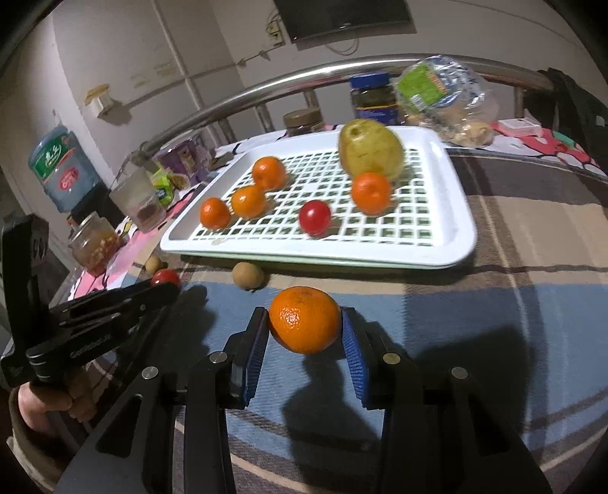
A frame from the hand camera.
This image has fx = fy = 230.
The straight-line distance between the round orange mandarin at (305, 320) and the checked blanket at (494, 323) is 5.0 inches.
A gripper closing on the round orange mandarin at (305, 320) needs an opening of about 1.4 inches.
